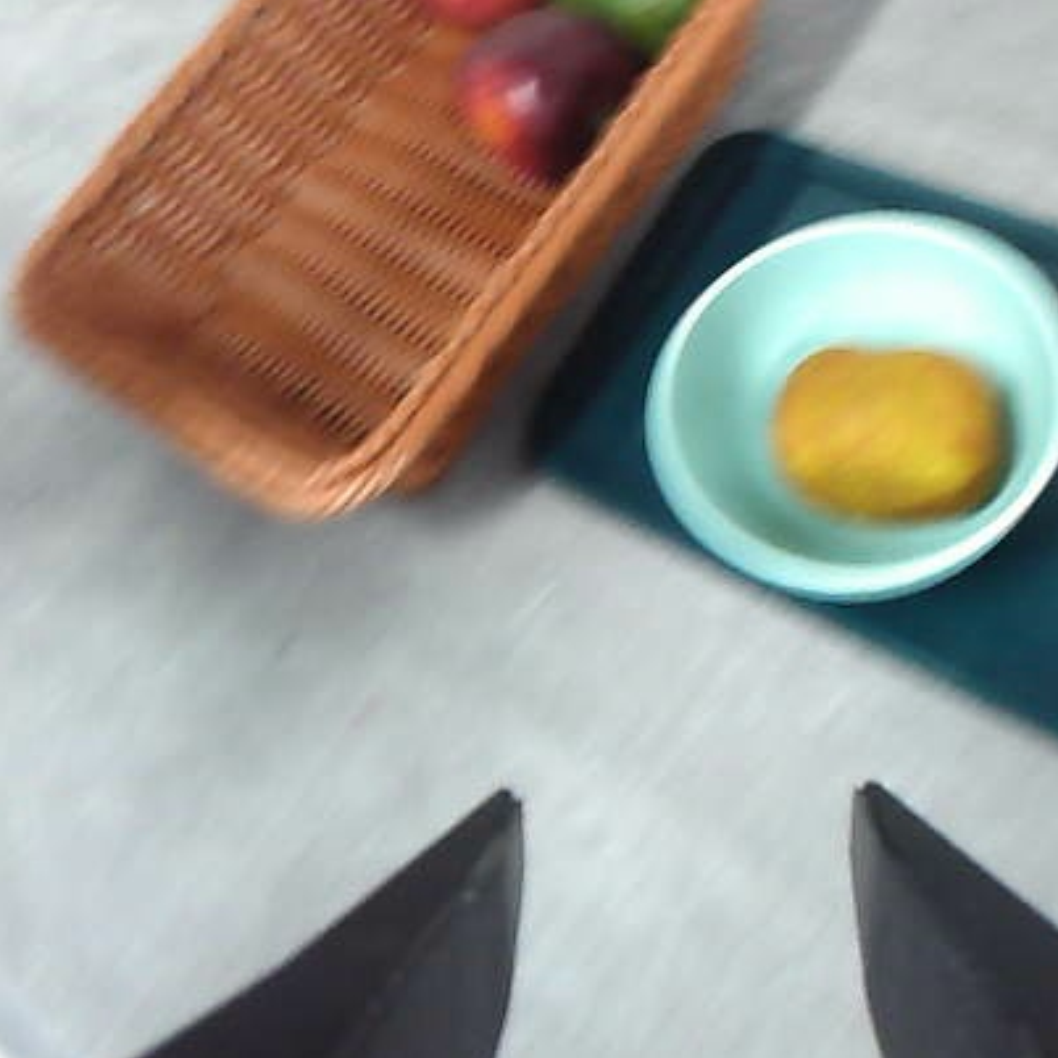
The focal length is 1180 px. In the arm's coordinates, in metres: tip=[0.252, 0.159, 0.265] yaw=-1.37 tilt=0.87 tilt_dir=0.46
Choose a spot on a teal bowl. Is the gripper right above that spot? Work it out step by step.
Teal bowl: pixel (885, 280)
Where the gripper would land: (927, 1022)
Gap right in the image ≈ 0.010 m (measured in the arm's xy plane; from this camera angle, the point appears left of the landing spot)
Gap up in the image ≈ 0.212 m
Image right, in the arm's axes = (cos(yaw), sin(yaw)) = (cos(-1.37), sin(-1.37)) = (0.199, -0.980)
Image up, in the arm's axes = (-sin(yaw), cos(yaw)) = (0.980, 0.199)
Move = gap right * image right + gap up * image up = 0.010 * (0.199, -0.980) + 0.212 * (0.980, 0.199) = (0.210, 0.032) m
Goal = tip + move = (0.252, 0.159) + (0.210, 0.032) = (0.462, 0.191) m
Length of the move = sqrt(0.210^2 + 0.032^2) = 0.212 m
Lined up (within 0.02 m)? 0.212 >= 0.02, so no
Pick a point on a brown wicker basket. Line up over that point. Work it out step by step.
Brown wicker basket: pixel (296, 269)
Where the gripper would land: (927, 1022)
Gap right in the image ≈ -0.222 m
Gap up in the image ≈ 0.280 m
Image right, in the arm's axes = (cos(yaw), sin(yaw)) = (cos(-1.37), sin(-1.37)) = (0.199, -0.980)
Image up, in the arm's axes = (-sin(yaw), cos(yaw)) = (0.980, 0.199)
Move = gap right * image right + gap up * image up = -0.222 * (0.199, -0.980) + 0.280 * (0.980, 0.199) = (0.230, 0.273) m
Goal = tip + move = (0.252, 0.159) + (0.230, 0.273) = (0.482, 0.432) m
Length of the move = sqrt(0.230^2 + 0.273^2) = 0.357 m
Lined up to begin with (within 0.02 m)? 0.357 >= 0.02, so no
